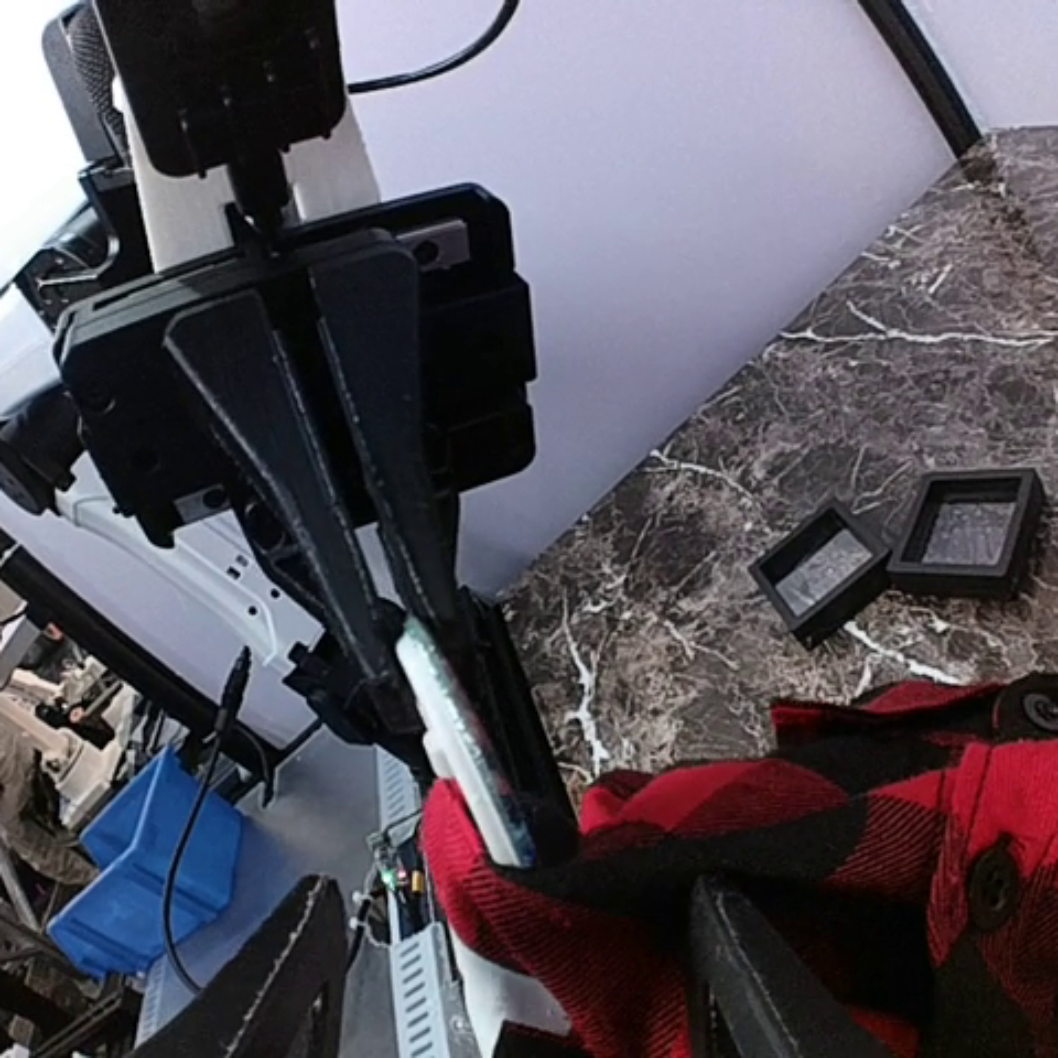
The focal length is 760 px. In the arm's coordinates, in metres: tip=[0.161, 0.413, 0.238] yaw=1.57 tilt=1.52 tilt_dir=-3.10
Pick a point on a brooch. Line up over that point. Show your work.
Brooch: at (470, 750)
Where the gripper would land: (517, 912)
Error right in the picture ≈ 0.012 m (measured parallel to the ground, though from here the point appears left of the landing spot)
Error up in the picture ≈ 0.007 m
Picture right, in the arm's axes = (cos(yaw), sin(yaw)) = (cos(1.57), sin(1.57)) = (0.001, 1.000)
Picture up, in the arm's axes = (-sin(yaw), cos(yaw)) = (-1.000, 0.001)
Move = error right * picture right + error up * picture up = 0.012 * (0.001, 1.000) + 0.007 * (-1.000, 0.001) = (-0.007, 0.012) m
New position = tip + move = (0.161, 0.413) + (-0.007, 0.012) = (0.154, 0.425) m
Length of the move = sqrt((-0.007)^2 + 0.012^2) = 0.014 m
Lined up before moving (within 0.02 m)? 0.014 < 0.02, so yes
